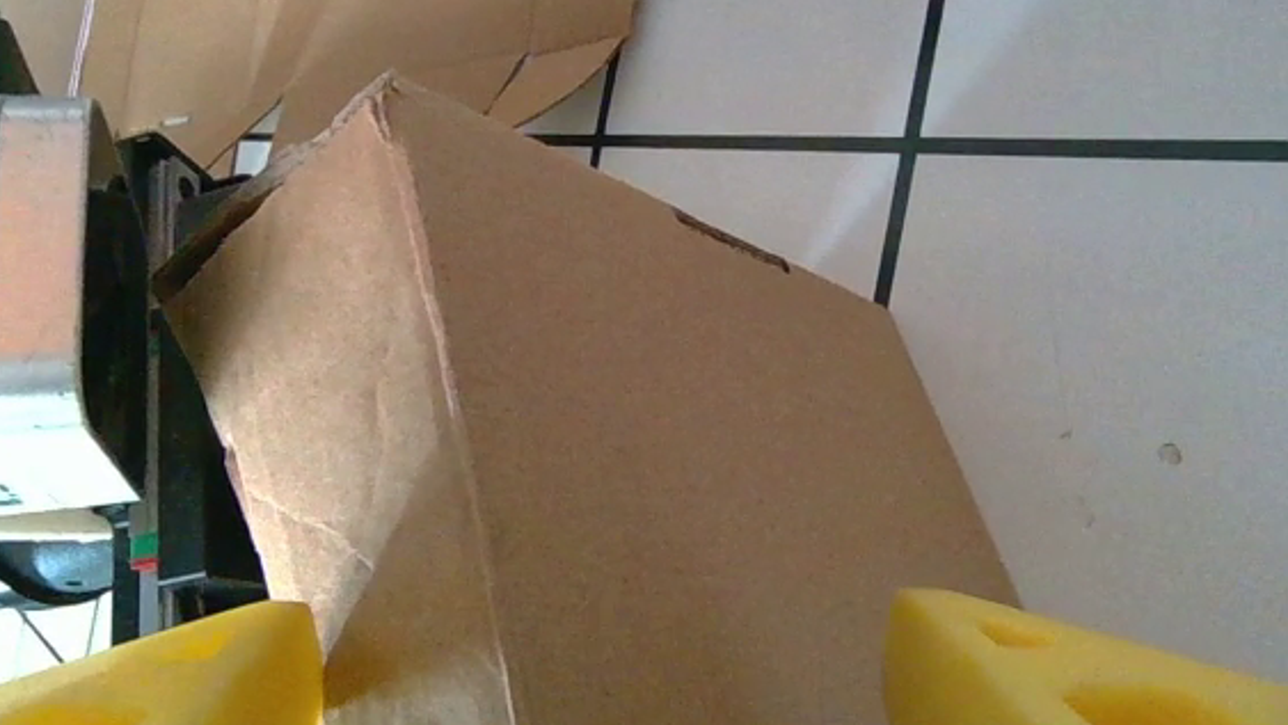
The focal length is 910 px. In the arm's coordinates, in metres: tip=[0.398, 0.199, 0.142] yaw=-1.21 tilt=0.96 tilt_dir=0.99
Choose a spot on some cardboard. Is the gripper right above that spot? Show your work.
Cardboard: at (595, 479)
Spot straight below the gripper: (598, 644)
Error right in the image ≈ 0.001 m
Error up in the image ≈ 0.017 m
Image right, in the arm's axes = (cos(yaw), sin(yaw)) = (cos(-1.21), sin(-1.21)) = (0.353, -0.936)
Image up, in the arm's axes = (-sin(yaw), cos(yaw)) = (0.936, 0.353)
Move = error right * image right + error up * image up = 0.001 * (0.353, -0.936) + 0.017 * (0.936, 0.353) = (0.016, 0.005) m
Target = tip + move = (0.398, 0.199) + (0.016, 0.005) = (0.414, 0.204) m
Distance to move = sqrt(0.016^2 + 0.005^2) = 0.017 m
Lined up (within 0.02 m)? 0.017 < 0.02, so yes
